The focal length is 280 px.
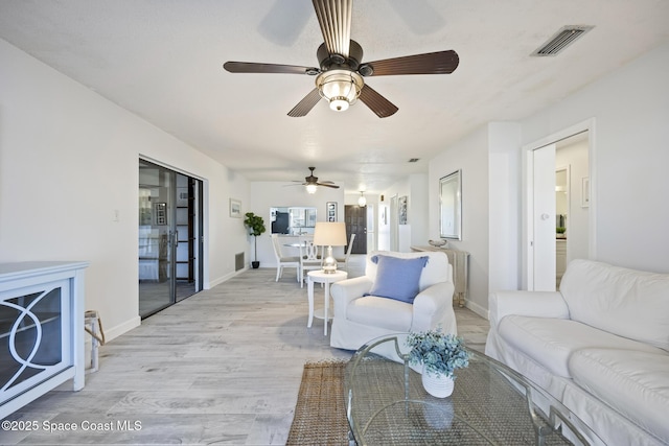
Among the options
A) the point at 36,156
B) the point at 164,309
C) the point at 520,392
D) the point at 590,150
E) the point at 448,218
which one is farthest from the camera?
the point at 448,218

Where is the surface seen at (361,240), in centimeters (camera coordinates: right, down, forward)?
(105, 70, 1107)

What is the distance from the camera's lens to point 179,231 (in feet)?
17.0

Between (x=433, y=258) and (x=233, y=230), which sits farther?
(x=233, y=230)

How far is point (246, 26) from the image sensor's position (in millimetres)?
1693

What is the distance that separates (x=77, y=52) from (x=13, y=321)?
178cm

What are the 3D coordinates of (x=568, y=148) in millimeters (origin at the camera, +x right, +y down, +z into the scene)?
(3731, -1185, 4484)

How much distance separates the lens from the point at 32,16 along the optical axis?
1.62 m

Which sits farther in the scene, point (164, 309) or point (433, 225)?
point (433, 225)

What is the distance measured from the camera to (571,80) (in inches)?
93.4

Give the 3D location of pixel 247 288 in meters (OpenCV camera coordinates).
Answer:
(-1.53, 1.16, 4.93)

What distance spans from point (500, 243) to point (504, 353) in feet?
5.37

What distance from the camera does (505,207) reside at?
3.34 metres

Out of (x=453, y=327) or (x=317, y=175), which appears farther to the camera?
(x=317, y=175)

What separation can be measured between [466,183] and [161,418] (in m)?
4.01

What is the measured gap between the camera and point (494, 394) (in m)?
1.41

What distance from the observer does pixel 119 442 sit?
1.46 metres

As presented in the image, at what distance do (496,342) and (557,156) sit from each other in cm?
411

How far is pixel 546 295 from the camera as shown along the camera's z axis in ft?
7.04

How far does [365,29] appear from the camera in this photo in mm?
1729

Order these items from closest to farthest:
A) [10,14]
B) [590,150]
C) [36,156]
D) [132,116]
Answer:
[10,14] < [36,156] < [590,150] < [132,116]

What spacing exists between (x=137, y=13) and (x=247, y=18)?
609mm

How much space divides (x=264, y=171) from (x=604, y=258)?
5638 mm
